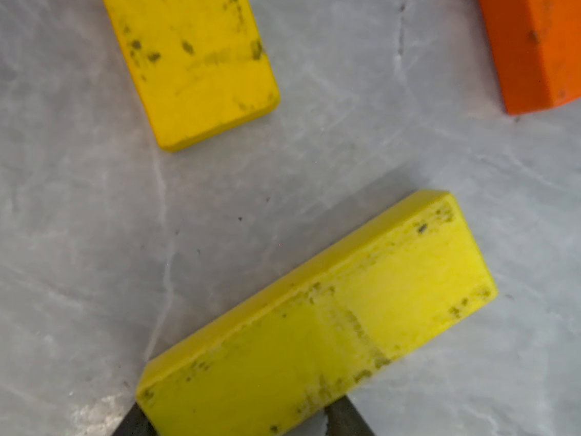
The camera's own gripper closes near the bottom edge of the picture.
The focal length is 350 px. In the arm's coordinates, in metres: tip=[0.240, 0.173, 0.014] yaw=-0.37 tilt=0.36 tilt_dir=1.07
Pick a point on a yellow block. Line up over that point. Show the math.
Yellow block: pixel (362, 304)
Spot straight below the gripper: (246, 413)
Offset right in the image ≈ 0.027 m
Offset up in the image ≈ 0.032 m
Image right, in the arm's axes = (cos(yaw), sin(yaw)) = (cos(-0.37), sin(-0.37)) = (0.932, -0.362)
Image up, in the arm's axes = (-sin(yaw), cos(yaw)) = (0.362, 0.932)
Move = offset right * image right + offset up * image up = 0.027 * (0.932, -0.362) + 0.032 * (0.362, 0.932) = (0.037, 0.020) m
Target = tip + move = (0.240, 0.173) + (0.037, 0.020) = (0.277, 0.193) m
Length of the move = sqrt(0.037^2 + 0.020^2) = 0.042 m
Lined up already (within 0.02 m)? 0.042 >= 0.02, so no
